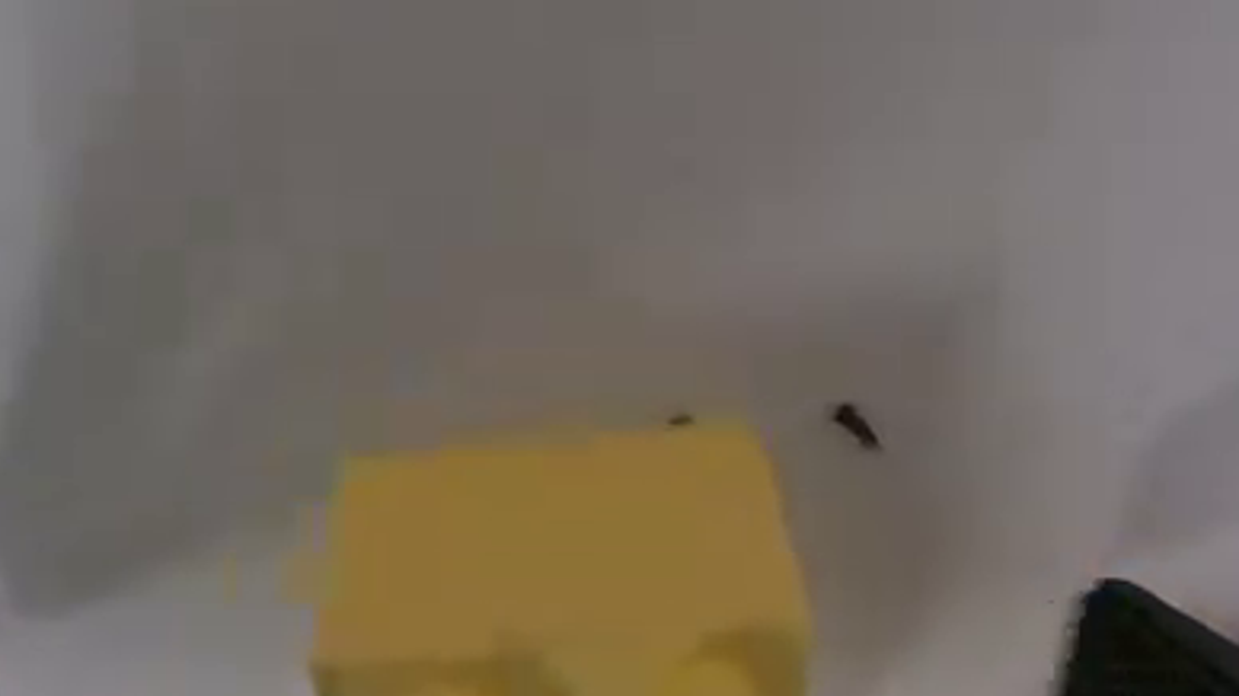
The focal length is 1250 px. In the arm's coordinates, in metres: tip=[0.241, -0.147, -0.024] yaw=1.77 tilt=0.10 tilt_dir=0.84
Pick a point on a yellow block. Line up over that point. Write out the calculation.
Yellow block: pixel (563, 595)
Spot straight below the gripper: (525, 659)
Offset right in the image ≈ 0.003 m
Offset up in the image ≈ 0.018 m
Image right, in the arm's axes = (cos(yaw), sin(yaw)) = (cos(1.77), sin(1.77)) = (-0.198, 0.980)
Image up, in the arm's axes = (-sin(yaw), cos(yaw)) = (-0.980, -0.198)
Move = offset right × image right + offset up × image up = 0.003 × (-0.198, 0.980) + 0.018 × (-0.980, -0.198) = (-0.018, -0.001) m
Goal = tip + move = (0.241, -0.147) + (-0.018, -0.001) = (0.223, -0.148) m
Length of the move = √((-0.018)² + (-0.001)²) = 0.018 m
Lined up to begin with (within 0.02 m)? 0.018 < 0.02, so yes
